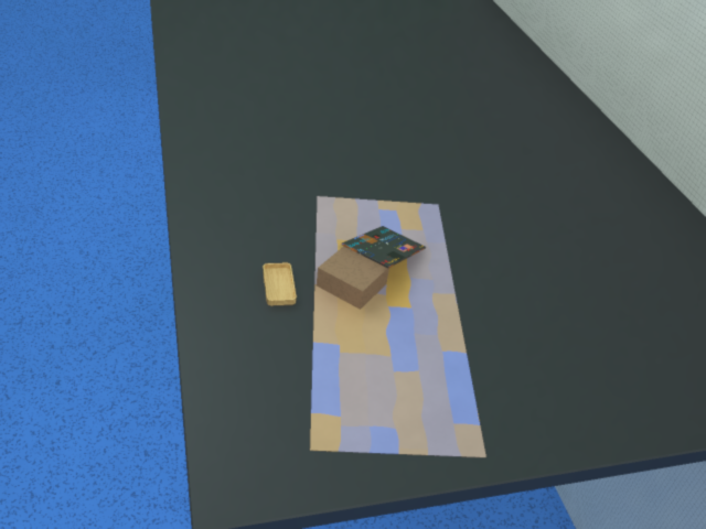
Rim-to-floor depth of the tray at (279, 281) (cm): 0.8
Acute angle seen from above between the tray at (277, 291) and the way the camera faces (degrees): 15
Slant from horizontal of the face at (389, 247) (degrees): 17
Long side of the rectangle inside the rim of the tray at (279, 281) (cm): 7.8
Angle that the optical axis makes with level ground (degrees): 40
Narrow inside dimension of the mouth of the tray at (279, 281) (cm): 3.8
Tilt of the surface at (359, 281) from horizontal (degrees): 1
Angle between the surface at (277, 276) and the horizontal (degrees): 0
